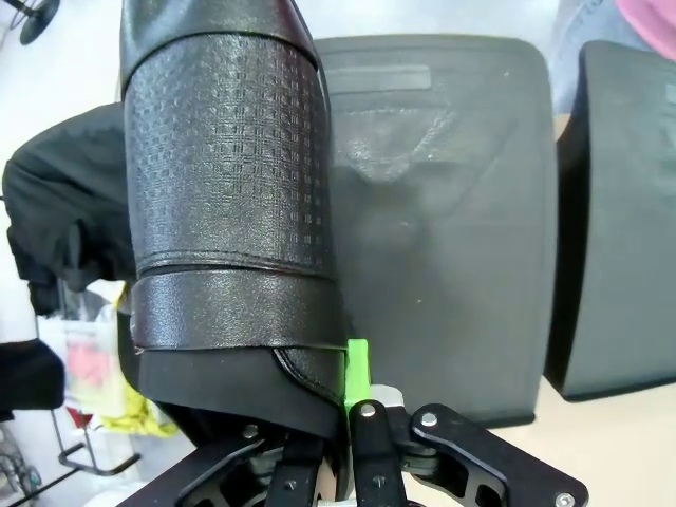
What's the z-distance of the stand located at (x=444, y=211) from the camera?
approximately 21.1 centimetres

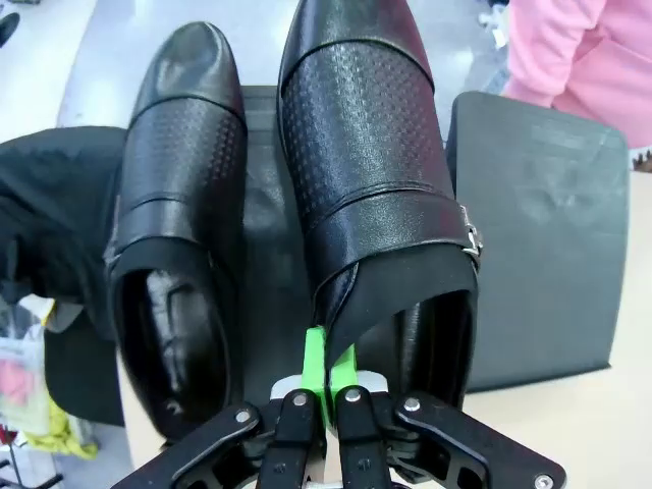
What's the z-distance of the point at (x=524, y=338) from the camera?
approximately 28.9 centimetres

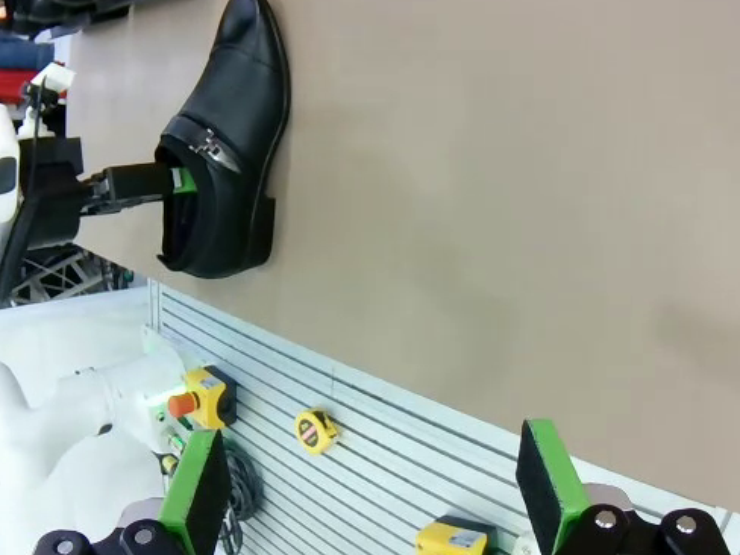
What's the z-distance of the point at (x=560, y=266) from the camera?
approximately 33.6 centimetres

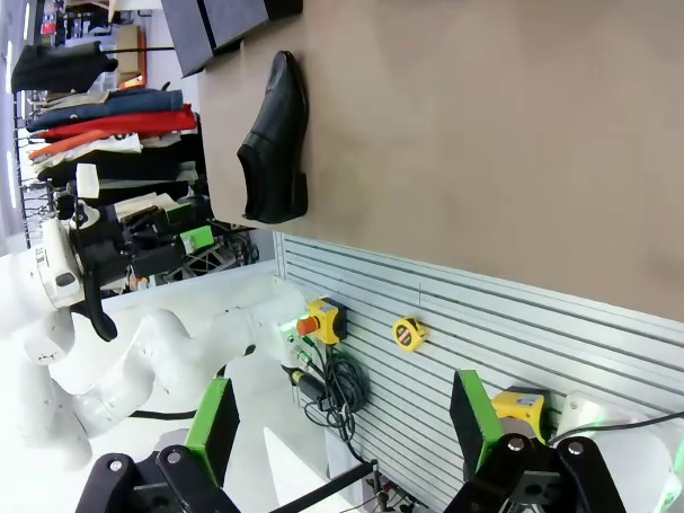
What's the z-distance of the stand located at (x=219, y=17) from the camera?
approximately 63.4 centimetres

